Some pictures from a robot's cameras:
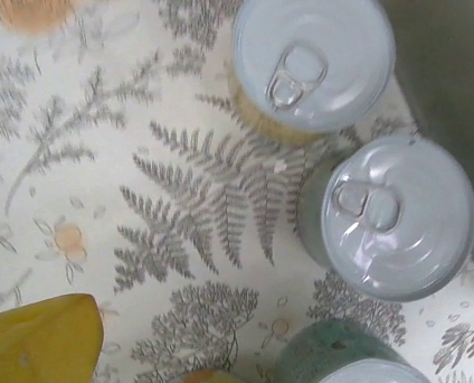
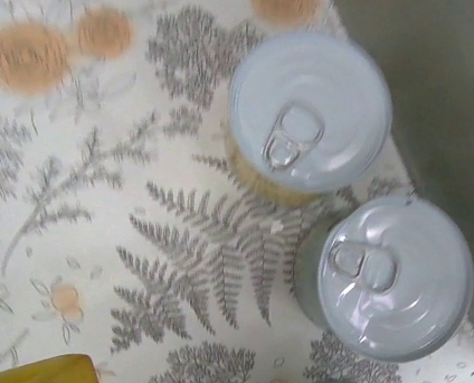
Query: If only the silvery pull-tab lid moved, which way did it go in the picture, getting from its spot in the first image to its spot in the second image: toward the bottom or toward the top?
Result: Toward the bottom.
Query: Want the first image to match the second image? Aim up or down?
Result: Up.
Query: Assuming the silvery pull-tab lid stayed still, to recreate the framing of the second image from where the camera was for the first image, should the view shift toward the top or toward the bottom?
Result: Toward the top.
